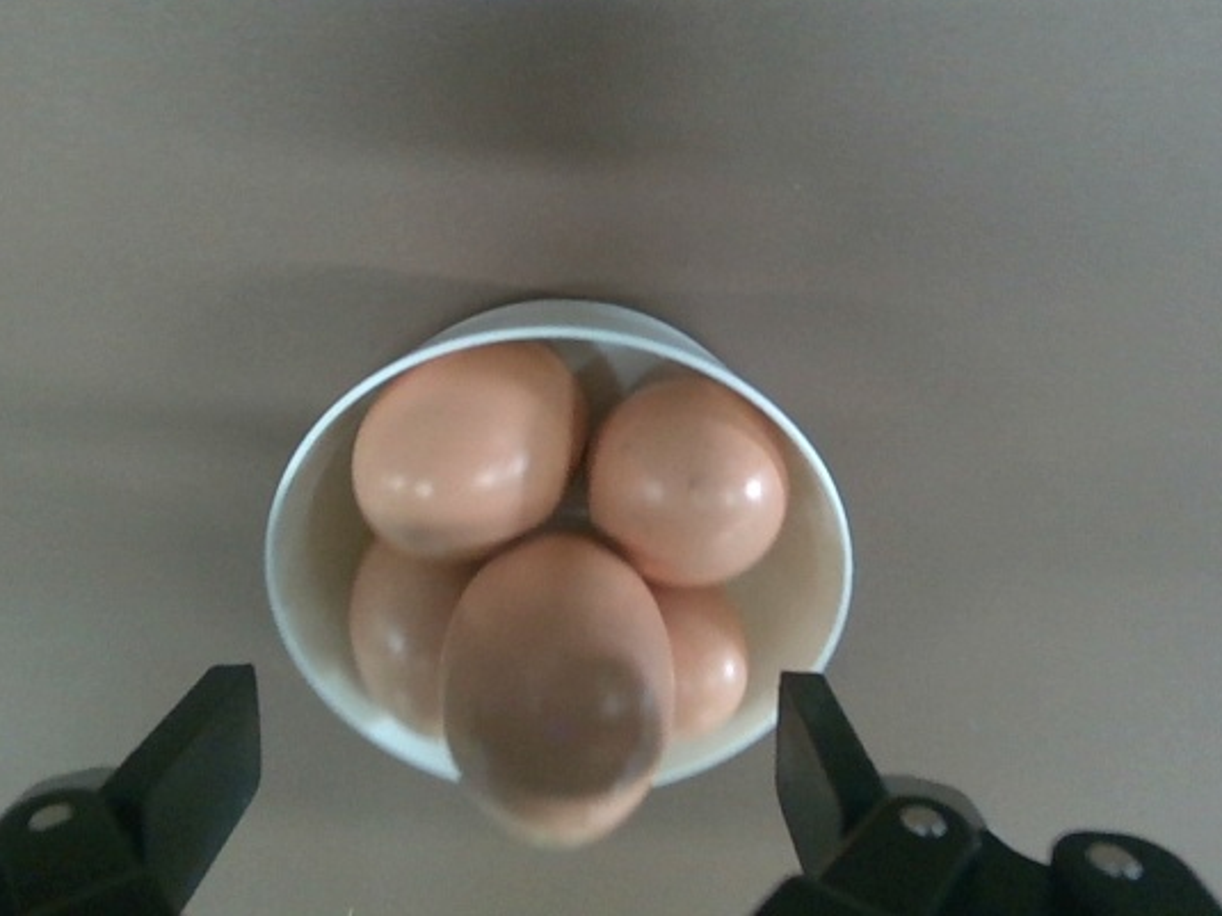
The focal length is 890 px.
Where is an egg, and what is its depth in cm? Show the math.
Position in the image: (558, 652)
Opposite edges: (557, 533), (557, 846)
Apparent span = 846 - 533 = 313 px
Physical span ≈ 5.5 cm
Distance = focal length · physical span / apparent span = 890 · 5.5 / 313 = 15.6 cm
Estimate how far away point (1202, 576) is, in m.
0.23
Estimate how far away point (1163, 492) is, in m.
0.22
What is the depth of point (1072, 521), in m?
0.23
